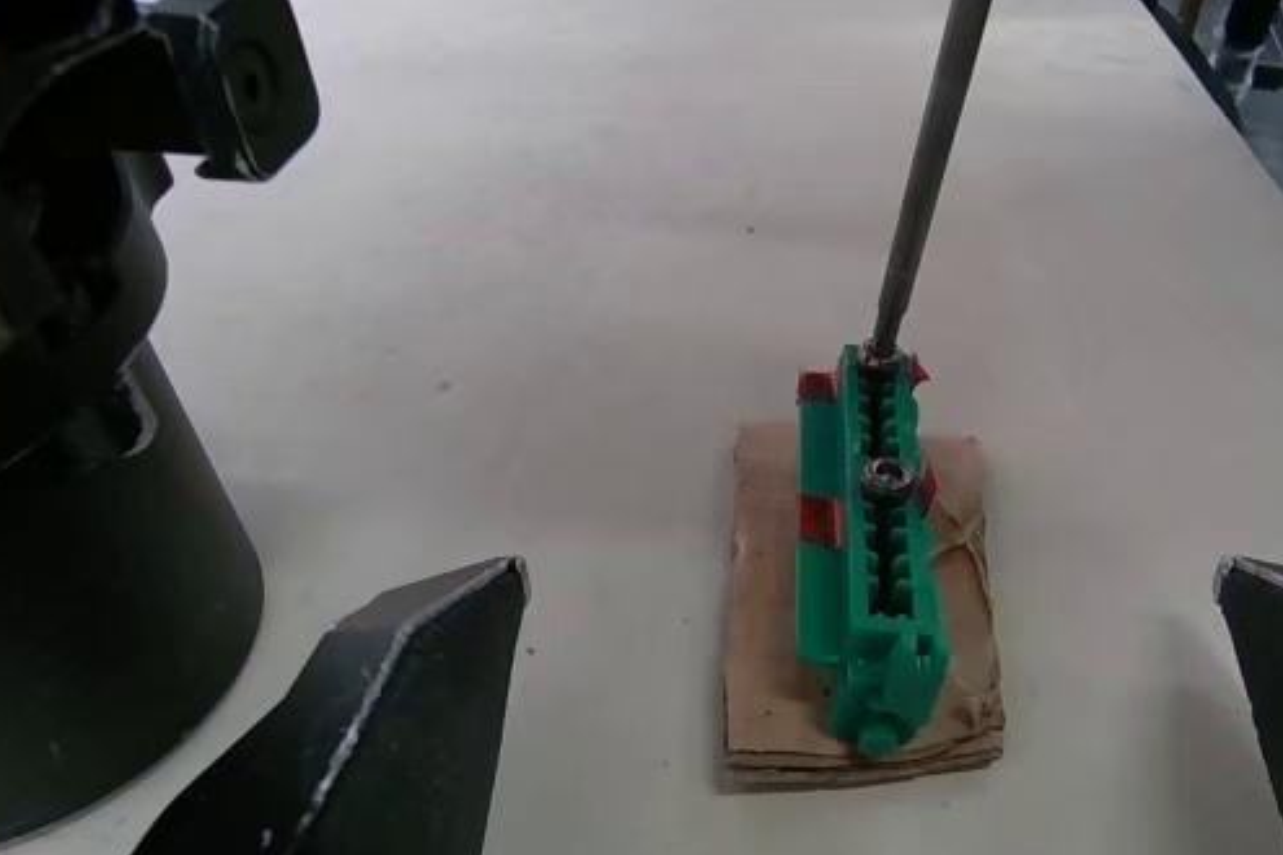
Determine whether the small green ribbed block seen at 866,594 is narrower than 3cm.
yes

